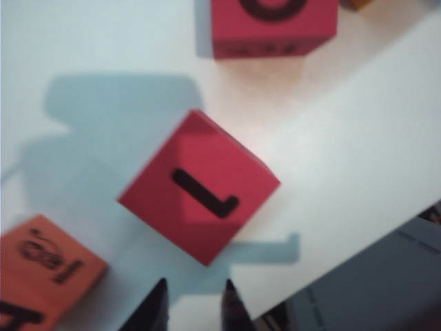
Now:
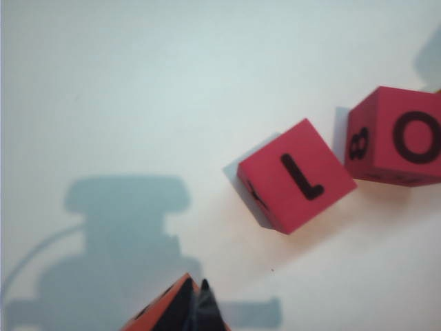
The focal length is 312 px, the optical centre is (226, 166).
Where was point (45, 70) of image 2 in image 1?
out of view
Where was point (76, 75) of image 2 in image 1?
out of view
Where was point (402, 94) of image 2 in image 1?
out of view
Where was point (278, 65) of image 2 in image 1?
out of view
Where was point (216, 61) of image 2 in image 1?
out of view
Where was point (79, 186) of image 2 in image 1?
out of view
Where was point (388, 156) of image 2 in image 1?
[232, 20]
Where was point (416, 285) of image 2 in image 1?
[317, 174]
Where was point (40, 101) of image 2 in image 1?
out of view
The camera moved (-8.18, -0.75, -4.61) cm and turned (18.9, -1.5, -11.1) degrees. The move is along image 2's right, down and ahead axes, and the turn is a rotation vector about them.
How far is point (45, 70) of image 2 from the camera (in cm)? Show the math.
In image 1: out of view, so can't triangulate
Depth by eye ≈ 25.4 cm
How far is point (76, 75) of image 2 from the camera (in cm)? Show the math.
In image 1: out of view, so can't triangulate
Depth by eye ≈ 25.3 cm
